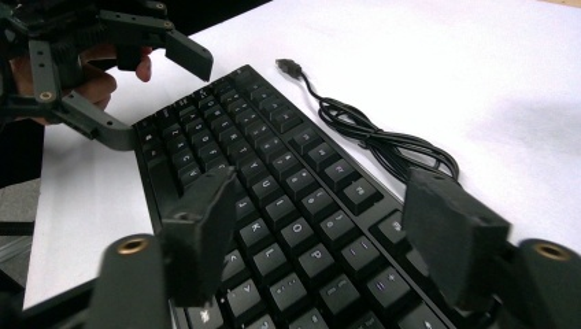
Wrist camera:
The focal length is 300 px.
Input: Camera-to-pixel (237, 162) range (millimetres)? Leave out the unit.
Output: 204
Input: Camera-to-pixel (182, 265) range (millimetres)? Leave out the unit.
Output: 68
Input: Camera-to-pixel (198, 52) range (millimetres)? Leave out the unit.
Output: 252
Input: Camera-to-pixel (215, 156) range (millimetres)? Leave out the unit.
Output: 212
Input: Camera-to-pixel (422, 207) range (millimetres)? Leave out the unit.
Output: 87
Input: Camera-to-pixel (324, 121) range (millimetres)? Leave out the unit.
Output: 231
